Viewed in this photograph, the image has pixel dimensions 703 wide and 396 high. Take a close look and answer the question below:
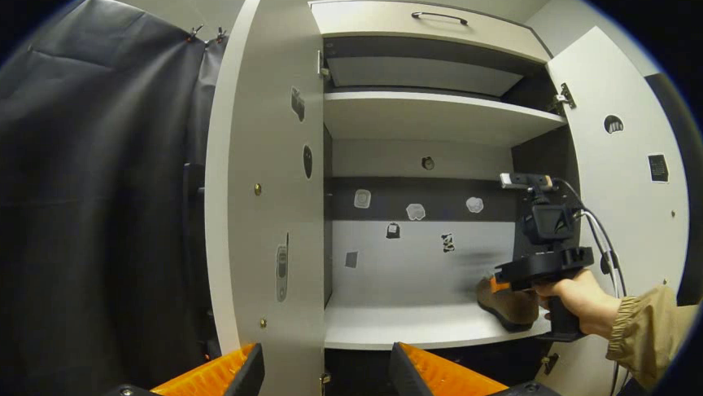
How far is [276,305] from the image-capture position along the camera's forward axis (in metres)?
0.171

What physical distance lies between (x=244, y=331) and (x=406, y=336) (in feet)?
1.074

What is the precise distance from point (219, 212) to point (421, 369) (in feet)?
0.440

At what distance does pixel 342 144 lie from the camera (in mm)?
652

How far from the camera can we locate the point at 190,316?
56.0 centimetres

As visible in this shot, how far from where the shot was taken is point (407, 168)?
0.636 metres

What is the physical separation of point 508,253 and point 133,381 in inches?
40.85

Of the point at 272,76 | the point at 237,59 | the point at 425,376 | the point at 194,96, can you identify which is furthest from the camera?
the point at 194,96

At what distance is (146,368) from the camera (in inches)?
13.62

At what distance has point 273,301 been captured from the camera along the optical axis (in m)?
0.167

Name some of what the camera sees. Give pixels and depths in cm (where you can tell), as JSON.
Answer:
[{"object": "handle", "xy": [440, 15]}, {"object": "shelf", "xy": [408, 327], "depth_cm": 39.4}]

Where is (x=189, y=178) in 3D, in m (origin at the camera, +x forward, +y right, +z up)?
(0.645, -0.462, 0.078)

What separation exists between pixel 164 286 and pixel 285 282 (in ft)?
1.796

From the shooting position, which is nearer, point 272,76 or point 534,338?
point 272,76

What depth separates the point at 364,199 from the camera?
2.113ft

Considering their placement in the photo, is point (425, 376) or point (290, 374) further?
point (290, 374)

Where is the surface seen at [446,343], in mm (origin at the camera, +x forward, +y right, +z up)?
(330, 157, -251)

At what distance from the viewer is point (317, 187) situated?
1.094ft
